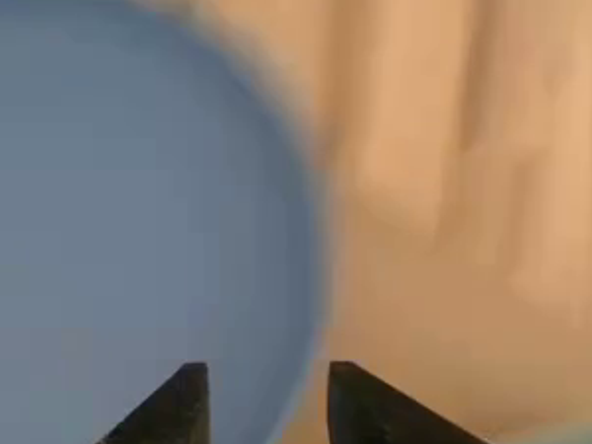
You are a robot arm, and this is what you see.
Point 508,362 vs point 186,231: is the first one nearer the camera?
a) Yes
b) No
Answer:
b
Point 218,223 vs point 452,170: is the first one nearer the camera?
a) No
b) Yes
Answer:
b
Point 75,314 vs point 423,152: is the first one nearer the camera?
a) No
b) Yes
Answer:
b
Is it more than 10 cm from the camera to point 478,68?
a) No
b) Yes
Answer:
b
